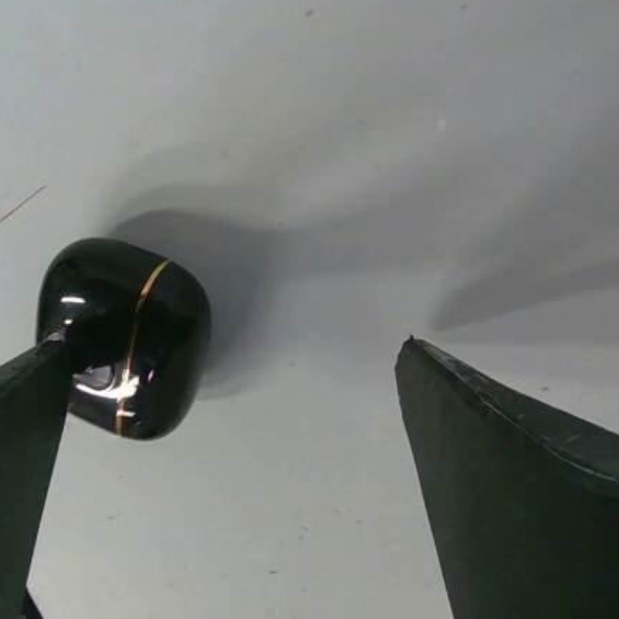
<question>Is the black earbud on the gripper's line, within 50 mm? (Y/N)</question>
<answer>Y</answer>
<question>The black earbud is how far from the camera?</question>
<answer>The camera sees the black earbud at a depth of 142 mm.</answer>
